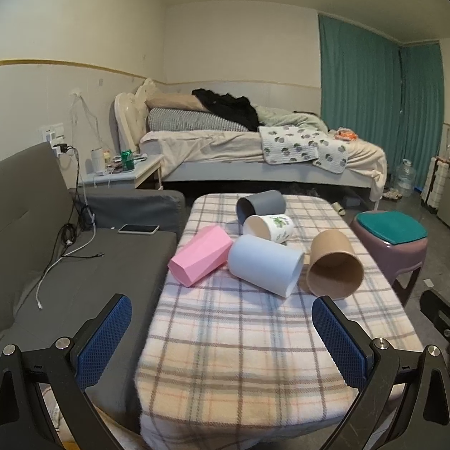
**Give the 3D coordinates of the phone relative to the camera origin, in cm, with the axis convention x right, y down, z forward.**
[-33.8, -2.2, 86.9]

